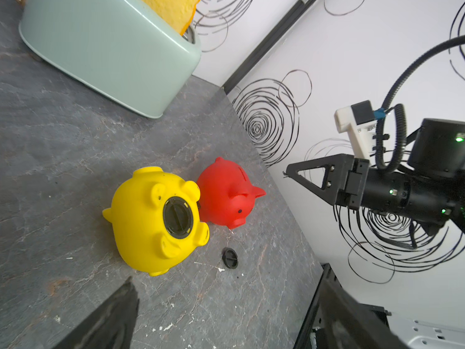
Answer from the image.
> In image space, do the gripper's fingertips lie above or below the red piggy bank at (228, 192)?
In the frame, the gripper's fingertips are below the red piggy bank at (228, 192).
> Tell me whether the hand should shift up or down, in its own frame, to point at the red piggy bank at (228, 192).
The gripper should go down.
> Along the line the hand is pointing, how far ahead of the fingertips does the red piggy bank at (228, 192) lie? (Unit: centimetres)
That'd be 23.3 cm.
